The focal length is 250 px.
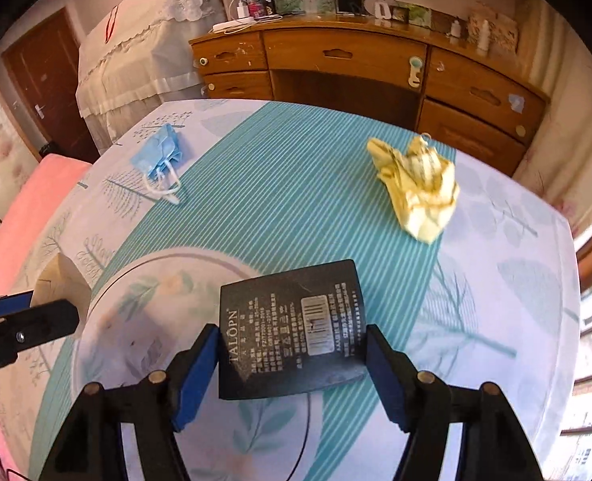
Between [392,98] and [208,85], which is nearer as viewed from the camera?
[392,98]

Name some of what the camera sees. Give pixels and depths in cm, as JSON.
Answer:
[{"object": "black packet", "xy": [290, 332], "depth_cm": 10.4}, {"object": "blue face mask", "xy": [159, 154], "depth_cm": 21.9}, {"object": "crumpled yellow paper", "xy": [418, 187], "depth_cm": 13.6}]

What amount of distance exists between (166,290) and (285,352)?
0.334 feet

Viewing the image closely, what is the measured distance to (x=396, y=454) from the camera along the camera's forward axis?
8.4cm

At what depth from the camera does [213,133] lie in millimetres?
255

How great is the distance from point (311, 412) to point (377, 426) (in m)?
0.037

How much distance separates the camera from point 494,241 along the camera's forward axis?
0.476ft

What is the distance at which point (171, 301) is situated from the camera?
0.481ft

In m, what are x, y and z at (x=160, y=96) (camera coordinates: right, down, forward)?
(-0.587, -0.657, 0.823)

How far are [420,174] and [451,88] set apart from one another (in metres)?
0.582

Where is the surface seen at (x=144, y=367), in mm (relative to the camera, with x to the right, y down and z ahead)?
(-100, 81, 122)

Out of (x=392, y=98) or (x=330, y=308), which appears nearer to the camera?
(x=330, y=308)

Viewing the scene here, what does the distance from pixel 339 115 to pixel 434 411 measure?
0.272 metres

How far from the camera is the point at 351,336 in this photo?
0.102 metres

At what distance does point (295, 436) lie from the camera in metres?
0.097

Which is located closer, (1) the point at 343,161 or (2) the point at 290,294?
(2) the point at 290,294

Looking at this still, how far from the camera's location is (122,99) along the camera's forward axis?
0.916m

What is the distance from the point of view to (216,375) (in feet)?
0.383
